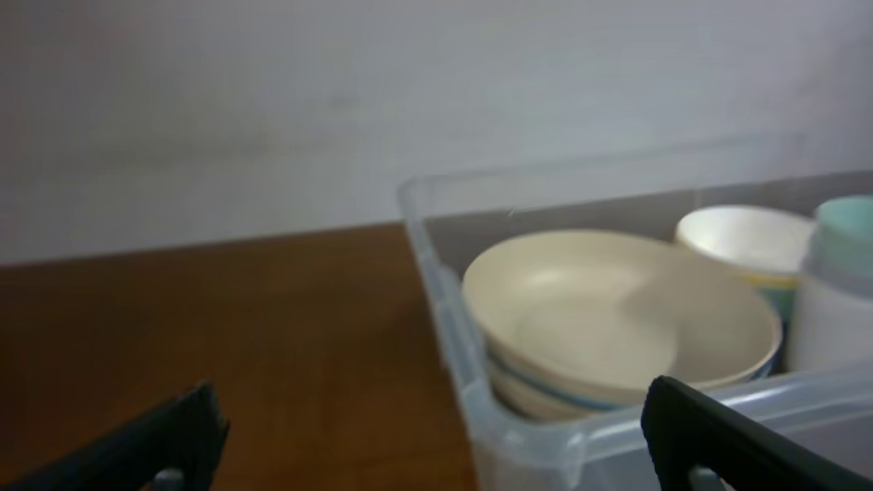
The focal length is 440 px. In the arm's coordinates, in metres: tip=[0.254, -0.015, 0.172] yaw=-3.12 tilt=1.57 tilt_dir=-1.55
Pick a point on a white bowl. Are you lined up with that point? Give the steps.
White bowl: pixel (607, 311)
Going straight down, the gripper lands: below the image
Gap right in the image ≈ 0.133 m
Gap up in the image ≈ 0.234 m
Image right, in the arm's axes = (cos(yaw), sin(yaw)) = (cos(-3.12), sin(-3.12)) = (-1.000, -0.022)
Image up, in the arm's axes = (-sin(yaw), cos(yaw)) = (0.022, -1.000)
Move = gap right · image right + gap up · image up = 0.133 · (-1.000, -0.022) + 0.234 · (0.022, -1.000) = (-0.128, -0.237) m
Target = tip + move = (0.254, -0.015) + (-0.128, -0.237) = (0.126, -0.252) m
Distance to move = √((-0.128)² + (-0.237)²) = 0.269 m
Lined up (within 0.02 m)? 0.269 ≥ 0.02, so no
